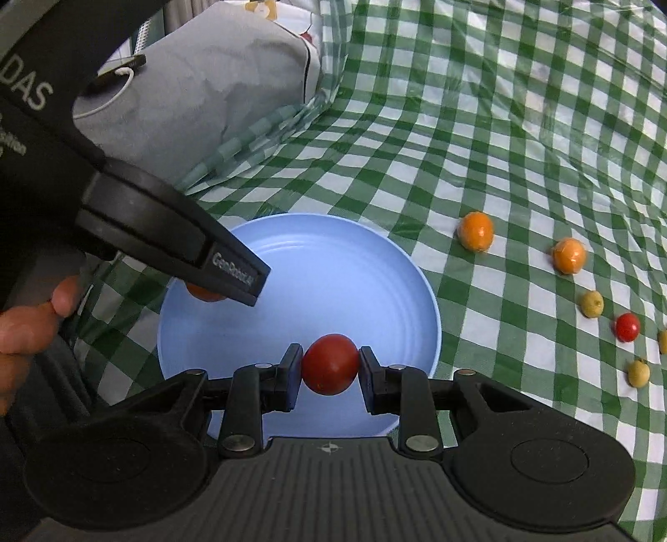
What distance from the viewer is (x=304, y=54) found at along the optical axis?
38.6 cm

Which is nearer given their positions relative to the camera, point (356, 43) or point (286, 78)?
point (286, 78)

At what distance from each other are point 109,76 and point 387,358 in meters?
0.35

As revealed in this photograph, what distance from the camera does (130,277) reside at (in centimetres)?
23.7

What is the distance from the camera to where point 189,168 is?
0.31 m

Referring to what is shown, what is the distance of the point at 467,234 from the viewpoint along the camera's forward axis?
0.28 m

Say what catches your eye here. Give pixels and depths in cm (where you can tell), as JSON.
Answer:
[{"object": "small red tomato", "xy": [627, 327]}, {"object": "grey cushion", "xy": [200, 82], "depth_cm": 27.4}]

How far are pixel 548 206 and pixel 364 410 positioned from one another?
355 millimetres

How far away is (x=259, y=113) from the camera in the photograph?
0.37 m

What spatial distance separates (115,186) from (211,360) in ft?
0.55

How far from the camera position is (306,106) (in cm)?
42.7

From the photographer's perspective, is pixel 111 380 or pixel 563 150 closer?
pixel 111 380

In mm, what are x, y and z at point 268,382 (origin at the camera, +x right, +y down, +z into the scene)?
(-20, 33, 96)

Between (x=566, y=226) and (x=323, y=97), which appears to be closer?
(x=566, y=226)

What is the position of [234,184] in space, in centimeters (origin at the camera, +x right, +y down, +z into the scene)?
(-11.0, -10.7, 33.0)

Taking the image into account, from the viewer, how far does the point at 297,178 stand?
1.083 ft

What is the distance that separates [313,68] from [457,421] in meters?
0.51

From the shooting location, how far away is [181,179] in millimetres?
302
